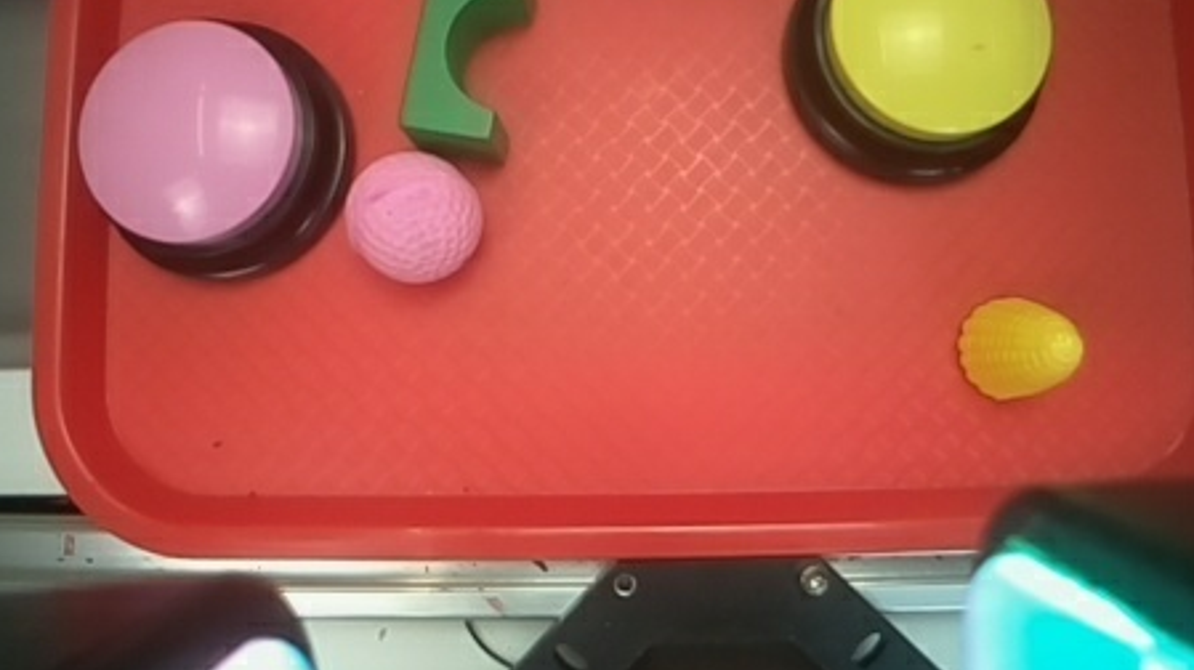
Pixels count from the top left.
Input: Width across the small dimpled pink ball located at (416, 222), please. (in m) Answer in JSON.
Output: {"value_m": 0.041}
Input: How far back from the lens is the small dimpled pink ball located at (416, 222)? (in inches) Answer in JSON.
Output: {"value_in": 10.1}
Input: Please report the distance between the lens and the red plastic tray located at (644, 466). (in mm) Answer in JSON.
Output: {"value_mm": 287}
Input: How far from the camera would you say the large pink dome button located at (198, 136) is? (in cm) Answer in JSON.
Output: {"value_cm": 26.1}
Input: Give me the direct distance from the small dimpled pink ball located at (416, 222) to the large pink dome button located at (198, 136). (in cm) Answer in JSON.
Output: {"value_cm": 7.3}
